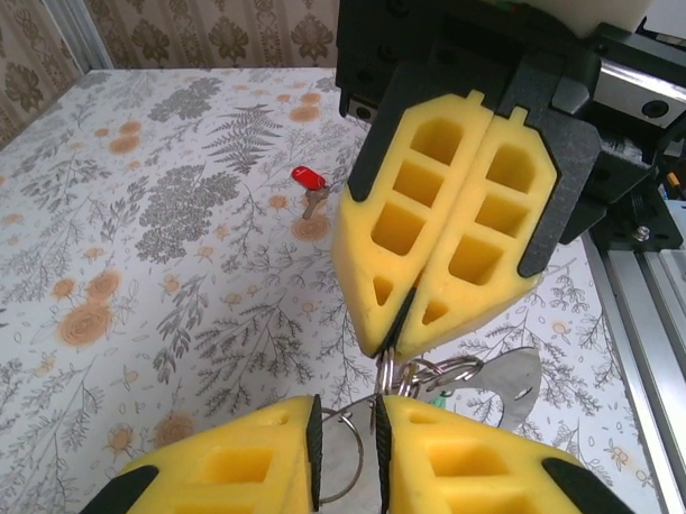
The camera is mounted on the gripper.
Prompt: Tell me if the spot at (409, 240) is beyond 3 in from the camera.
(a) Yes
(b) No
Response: (a)

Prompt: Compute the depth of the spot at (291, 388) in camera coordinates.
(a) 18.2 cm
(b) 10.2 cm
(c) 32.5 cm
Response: (c)

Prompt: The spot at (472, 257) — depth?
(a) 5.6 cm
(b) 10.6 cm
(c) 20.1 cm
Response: (b)

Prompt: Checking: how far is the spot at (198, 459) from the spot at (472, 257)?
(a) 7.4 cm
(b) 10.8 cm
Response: (a)

